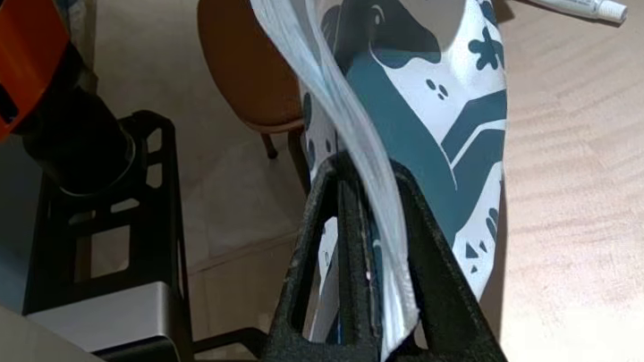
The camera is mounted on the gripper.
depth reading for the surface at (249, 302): 1.206m
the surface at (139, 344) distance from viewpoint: 0.495m
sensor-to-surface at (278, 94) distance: 0.803m
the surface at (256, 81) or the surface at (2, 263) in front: the surface at (256, 81)
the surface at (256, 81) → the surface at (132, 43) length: 1.270m
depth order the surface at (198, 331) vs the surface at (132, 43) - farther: the surface at (132, 43)
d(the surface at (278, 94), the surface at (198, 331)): 0.627m
